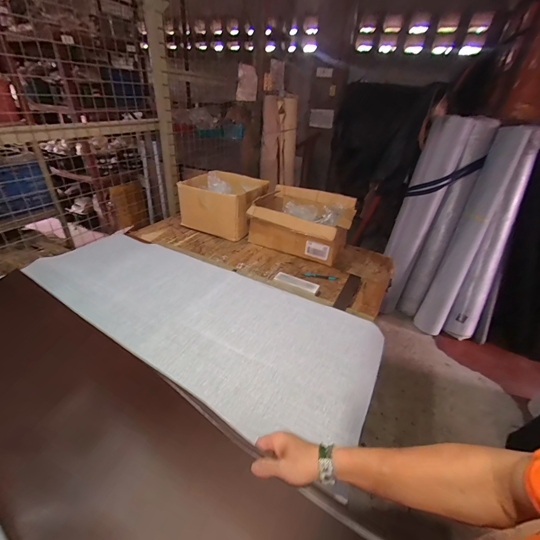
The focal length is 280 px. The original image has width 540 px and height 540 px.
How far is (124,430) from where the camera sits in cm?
55.8

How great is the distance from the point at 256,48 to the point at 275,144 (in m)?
0.690

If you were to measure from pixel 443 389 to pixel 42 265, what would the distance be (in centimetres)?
212.8

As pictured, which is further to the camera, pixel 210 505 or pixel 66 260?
pixel 66 260

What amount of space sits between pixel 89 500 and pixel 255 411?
33.4 centimetres

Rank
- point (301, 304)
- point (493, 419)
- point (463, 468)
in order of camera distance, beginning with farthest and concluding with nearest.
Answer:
point (493, 419) > point (301, 304) > point (463, 468)

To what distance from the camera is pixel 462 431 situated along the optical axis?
1505 millimetres

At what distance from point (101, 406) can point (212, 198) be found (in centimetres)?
101.2

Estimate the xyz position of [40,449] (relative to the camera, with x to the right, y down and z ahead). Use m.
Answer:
(-0.428, 0.334, 0.528)

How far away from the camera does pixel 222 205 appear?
138.2 cm

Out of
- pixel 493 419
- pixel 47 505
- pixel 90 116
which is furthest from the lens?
pixel 493 419

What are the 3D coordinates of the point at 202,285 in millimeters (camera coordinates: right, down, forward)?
(-254, 59, 1072)

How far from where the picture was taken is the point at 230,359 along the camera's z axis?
2.586 feet

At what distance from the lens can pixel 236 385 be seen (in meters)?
0.722

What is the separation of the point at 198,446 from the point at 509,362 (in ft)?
7.247

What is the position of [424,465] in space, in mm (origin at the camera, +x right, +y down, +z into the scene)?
(212, 267, 388)

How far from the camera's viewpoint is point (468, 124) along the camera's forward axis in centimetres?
158.7

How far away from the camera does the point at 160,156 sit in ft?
5.283

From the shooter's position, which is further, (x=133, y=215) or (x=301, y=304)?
(x=133, y=215)

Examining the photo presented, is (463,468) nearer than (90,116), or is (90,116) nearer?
(463,468)

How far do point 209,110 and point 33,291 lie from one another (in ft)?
7.292

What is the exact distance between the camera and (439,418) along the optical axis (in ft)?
5.102

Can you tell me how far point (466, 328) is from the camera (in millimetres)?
2030
